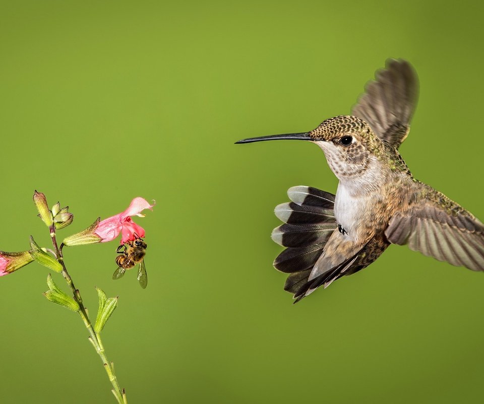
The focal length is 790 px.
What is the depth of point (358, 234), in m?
0.199
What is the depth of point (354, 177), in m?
0.186
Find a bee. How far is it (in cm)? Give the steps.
Position in the image: (132, 259)
Endpoints: (134, 235), (141, 287)
Span in pixels = √((141 - 134)² + (287 - 235)²) = 52 px
Actual span ≈ 1.3 cm
Distance from the camera = focal length × actual span / span in pixels = 790 × 1.3 / 52 = 19.8 cm
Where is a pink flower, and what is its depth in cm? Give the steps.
Position in the image: (113, 226)
Endpoints: (64, 245), (153, 205)
Span in pixels = √((153 - 64)² + (245 - 205)²) = 98 px
Actual span ≈ 2.2 cm
Distance from the camera = focal length × actual span / span in pixels = 790 × 2.2 / 98 = 17.7 cm
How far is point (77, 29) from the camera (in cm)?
29.1
